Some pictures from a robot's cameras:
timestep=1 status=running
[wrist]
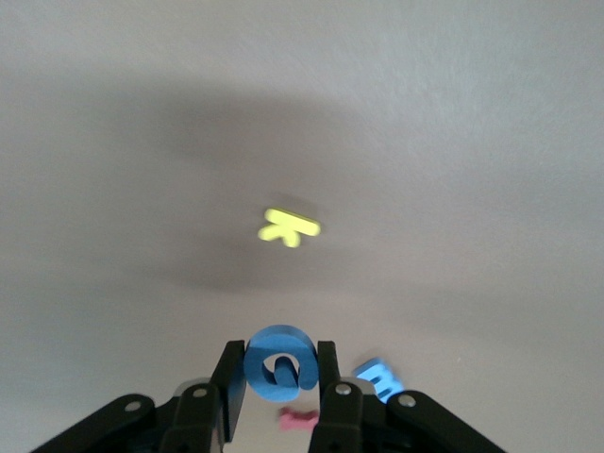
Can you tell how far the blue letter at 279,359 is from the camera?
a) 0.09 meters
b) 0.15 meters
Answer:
b
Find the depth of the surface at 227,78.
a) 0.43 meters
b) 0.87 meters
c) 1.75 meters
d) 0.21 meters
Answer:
d
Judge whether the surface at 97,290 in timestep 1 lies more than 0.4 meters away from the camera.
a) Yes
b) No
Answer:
b
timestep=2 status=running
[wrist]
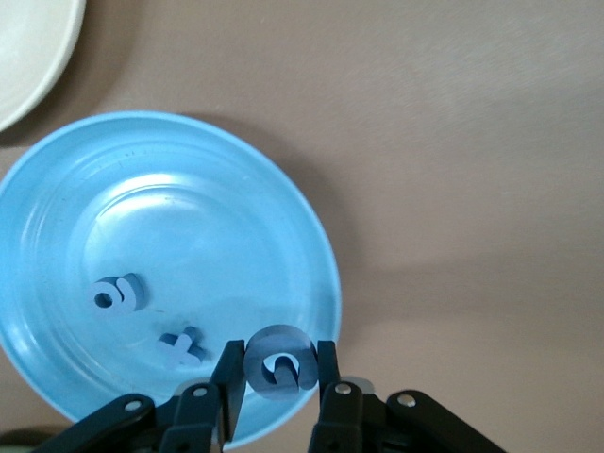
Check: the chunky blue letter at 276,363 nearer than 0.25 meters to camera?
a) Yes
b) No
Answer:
a
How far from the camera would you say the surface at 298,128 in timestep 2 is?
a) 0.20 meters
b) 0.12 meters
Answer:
a
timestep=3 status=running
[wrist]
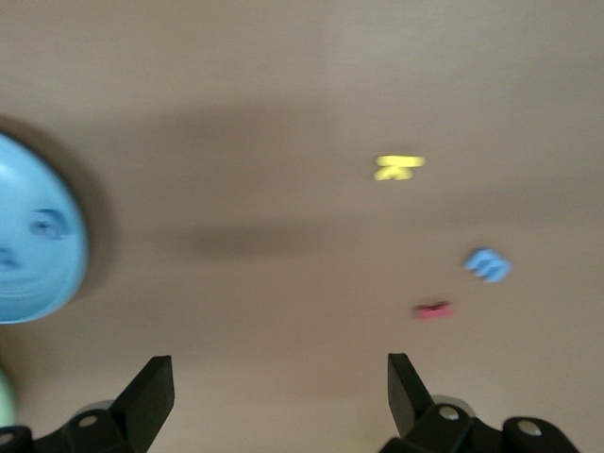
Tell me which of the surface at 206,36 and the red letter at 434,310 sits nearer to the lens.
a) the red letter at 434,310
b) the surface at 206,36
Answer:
b
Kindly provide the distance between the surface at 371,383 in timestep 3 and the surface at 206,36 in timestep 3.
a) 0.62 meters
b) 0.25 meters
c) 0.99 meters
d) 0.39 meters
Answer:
d
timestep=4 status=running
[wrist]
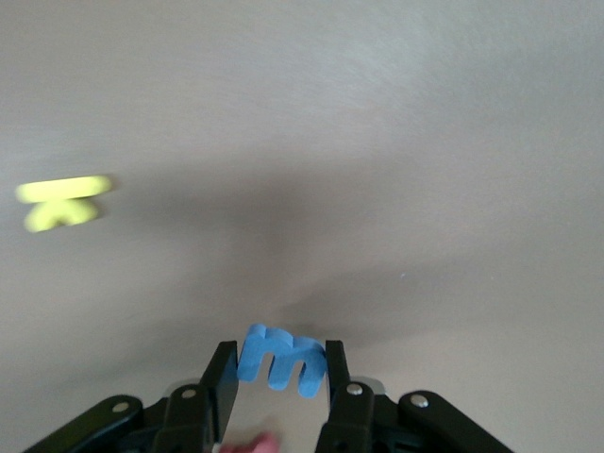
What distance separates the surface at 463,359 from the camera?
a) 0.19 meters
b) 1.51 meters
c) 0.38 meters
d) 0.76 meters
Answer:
a
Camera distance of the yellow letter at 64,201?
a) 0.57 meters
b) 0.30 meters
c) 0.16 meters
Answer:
c
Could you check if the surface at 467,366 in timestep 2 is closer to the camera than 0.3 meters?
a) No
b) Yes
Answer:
b
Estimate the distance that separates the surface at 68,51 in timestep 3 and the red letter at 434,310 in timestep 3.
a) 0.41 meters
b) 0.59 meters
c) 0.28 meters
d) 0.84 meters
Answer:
a
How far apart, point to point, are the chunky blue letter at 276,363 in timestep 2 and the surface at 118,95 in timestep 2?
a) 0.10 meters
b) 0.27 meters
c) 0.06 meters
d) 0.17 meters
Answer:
d
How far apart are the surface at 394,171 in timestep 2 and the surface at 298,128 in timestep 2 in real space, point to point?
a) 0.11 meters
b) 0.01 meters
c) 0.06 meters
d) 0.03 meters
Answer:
c
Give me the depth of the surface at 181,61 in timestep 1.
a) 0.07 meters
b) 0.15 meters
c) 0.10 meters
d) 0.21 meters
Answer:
d
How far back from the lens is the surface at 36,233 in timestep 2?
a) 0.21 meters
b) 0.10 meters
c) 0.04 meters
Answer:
a
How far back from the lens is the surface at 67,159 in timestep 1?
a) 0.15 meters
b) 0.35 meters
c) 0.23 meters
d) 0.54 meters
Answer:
c
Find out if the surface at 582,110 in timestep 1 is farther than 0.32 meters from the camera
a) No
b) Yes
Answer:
a
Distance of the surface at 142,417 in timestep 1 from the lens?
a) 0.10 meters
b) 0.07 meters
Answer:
a
